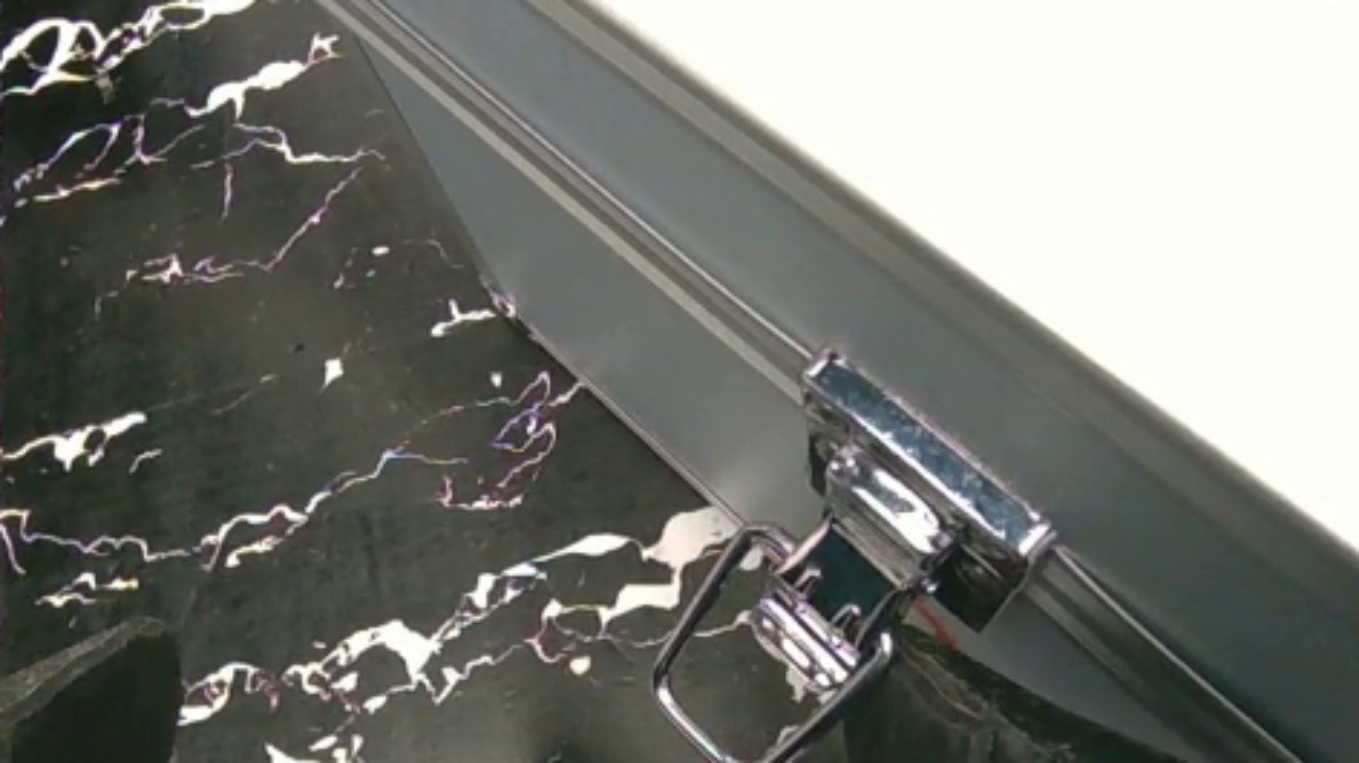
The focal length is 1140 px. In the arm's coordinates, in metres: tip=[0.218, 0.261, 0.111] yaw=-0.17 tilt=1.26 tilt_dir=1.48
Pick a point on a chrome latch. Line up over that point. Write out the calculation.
Chrome latch: at (917, 528)
Spot straight below the gripper: (628, 752)
Gap right in the image ≈ 0.050 m
Gap up in the image ≈ 0.002 m
Image right, in the arm's axes = (cos(yaw), sin(yaw)) = (cos(-0.17), sin(-0.17)) = (0.986, -0.169)
Image up, in the arm's axes = (-sin(yaw), cos(yaw)) = (0.169, 0.986)
Move = gap right × image right + gap up × image up = 0.050 × (0.986, -0.169) + 0.002 × (0.169, 0.986) = (0.050, -0.006) m
Goal = tip + move = (0.218, 0.261) + (0.050, -0.006) = (0.268, 0.255) m
Distance to move = √(0.050² + (-0.006)²) = 0.050 m
Already lined up (within 0.02 m)? 0.050 ≥ 0.02, so no
